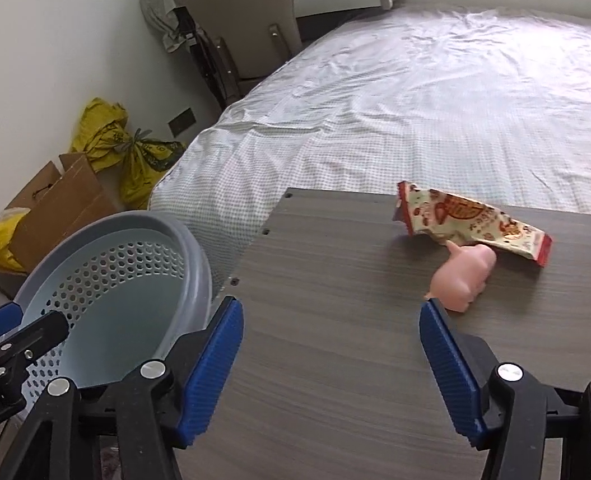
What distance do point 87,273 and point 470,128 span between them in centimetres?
59.7

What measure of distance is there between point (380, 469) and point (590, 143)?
551 mm

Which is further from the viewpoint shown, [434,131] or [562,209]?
[434,131]

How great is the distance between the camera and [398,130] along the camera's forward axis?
1.738 feet

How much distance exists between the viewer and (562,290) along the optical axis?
179 millimetres

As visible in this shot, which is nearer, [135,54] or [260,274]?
[260,274]

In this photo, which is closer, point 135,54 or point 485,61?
point 485,61

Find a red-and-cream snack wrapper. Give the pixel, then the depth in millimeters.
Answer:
(471, 222), 222 millimeters

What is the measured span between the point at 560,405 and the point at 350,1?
55.83 inches

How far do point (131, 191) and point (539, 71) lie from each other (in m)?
1.436

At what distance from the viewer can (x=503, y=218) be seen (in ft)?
0.714

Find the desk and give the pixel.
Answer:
[387,401]

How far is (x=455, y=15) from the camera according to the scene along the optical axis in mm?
1018

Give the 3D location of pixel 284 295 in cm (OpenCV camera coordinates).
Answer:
(-0.8, 4.1, 25.4)

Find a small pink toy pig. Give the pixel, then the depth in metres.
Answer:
[460, 280], 0.184 metres

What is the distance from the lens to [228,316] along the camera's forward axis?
0.106 metres

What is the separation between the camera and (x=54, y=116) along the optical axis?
3.378 feet

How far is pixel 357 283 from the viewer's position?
0.242m

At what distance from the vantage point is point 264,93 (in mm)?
809

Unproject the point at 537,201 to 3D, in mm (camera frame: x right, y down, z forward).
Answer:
(298, -43, 348)
